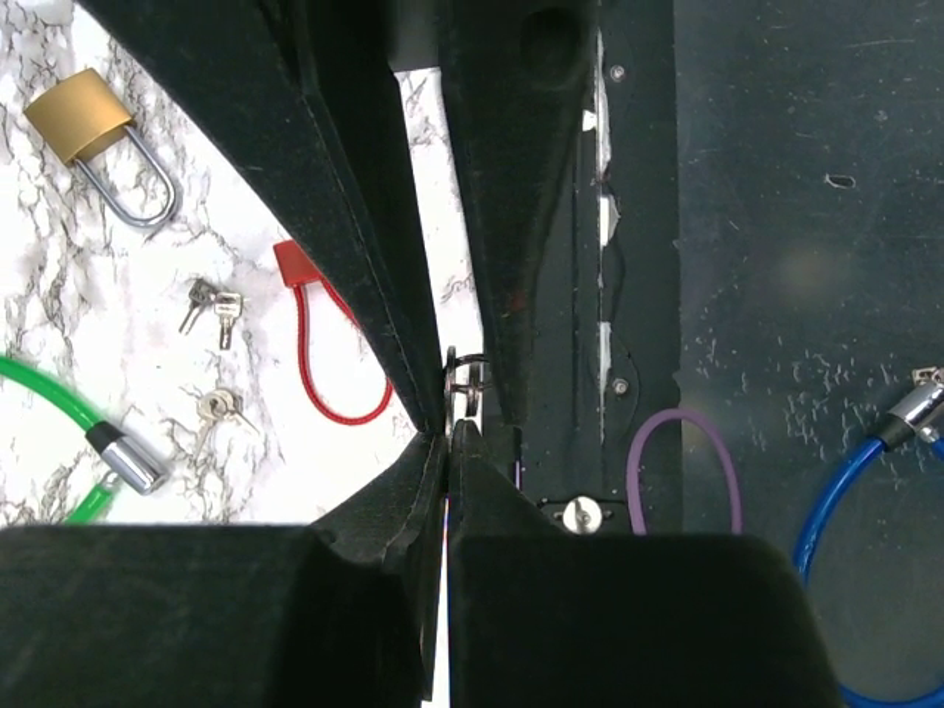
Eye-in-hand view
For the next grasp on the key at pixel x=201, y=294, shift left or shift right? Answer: left
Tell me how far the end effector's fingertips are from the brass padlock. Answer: about 0.409m
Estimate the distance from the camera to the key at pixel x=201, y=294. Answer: about 0.411m
